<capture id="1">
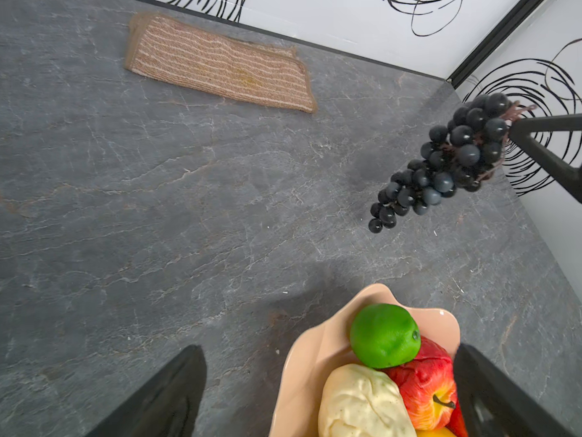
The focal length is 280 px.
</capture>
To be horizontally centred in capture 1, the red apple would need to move left.
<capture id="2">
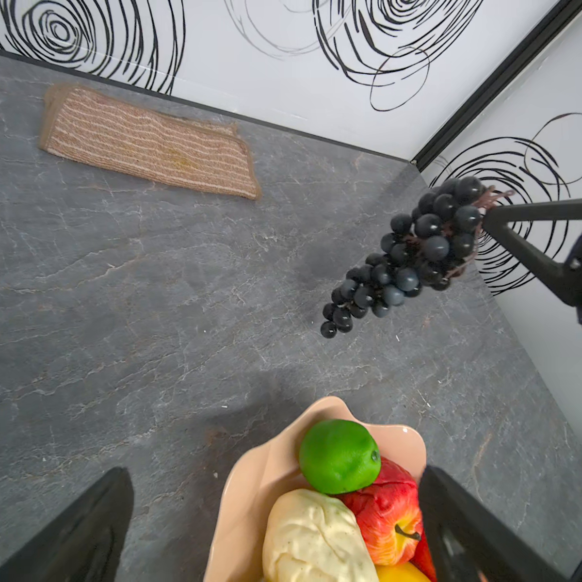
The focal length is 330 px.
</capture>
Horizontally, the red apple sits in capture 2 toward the right.
